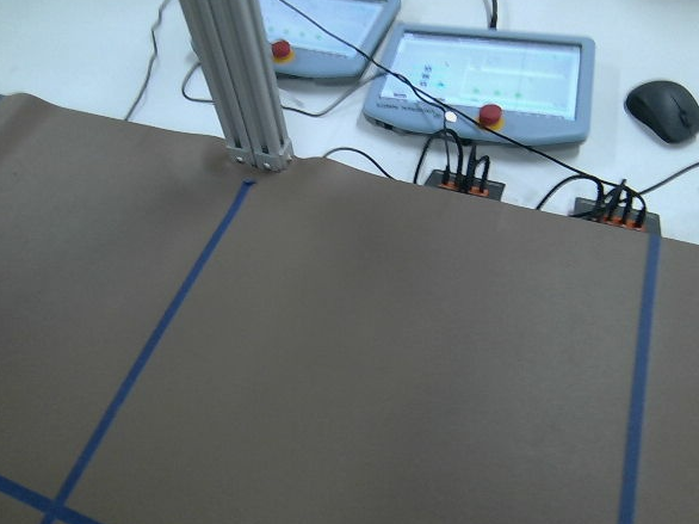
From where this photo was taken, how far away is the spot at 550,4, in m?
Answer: around 0.92 metres
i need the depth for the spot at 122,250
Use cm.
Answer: around 56 centimetres
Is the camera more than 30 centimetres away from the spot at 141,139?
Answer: yes
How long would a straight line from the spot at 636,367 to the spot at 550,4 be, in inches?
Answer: around 28 inches
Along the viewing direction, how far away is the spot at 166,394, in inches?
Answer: around 18 inches
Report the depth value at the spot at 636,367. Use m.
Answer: around 0.45 metres
